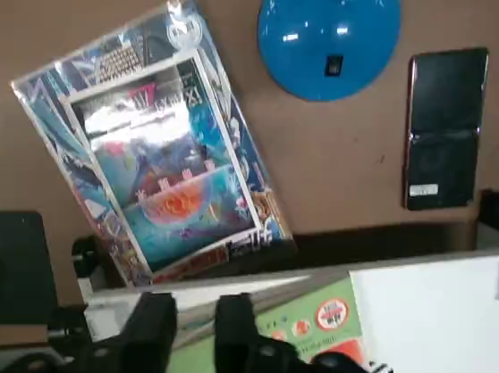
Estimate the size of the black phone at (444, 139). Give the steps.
True size ≈ 16.4 cm
Edge pixels: (441, 207), (449, 51)
Size in pixels = √((449 - 441)² + (207 - 51)²) = 156 px
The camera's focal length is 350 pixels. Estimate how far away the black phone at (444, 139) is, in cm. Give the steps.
Depth = focal length · true size / size in pixels = 350 · 16.4 / 156 = 36.8 cm
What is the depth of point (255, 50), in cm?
35.4
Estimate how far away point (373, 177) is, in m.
0.39
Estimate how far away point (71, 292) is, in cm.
44.4
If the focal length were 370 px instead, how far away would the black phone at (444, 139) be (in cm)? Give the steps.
Depth = focal length · true size / size in pixels = 370 · 16.4 / 156 = 38.9 cm
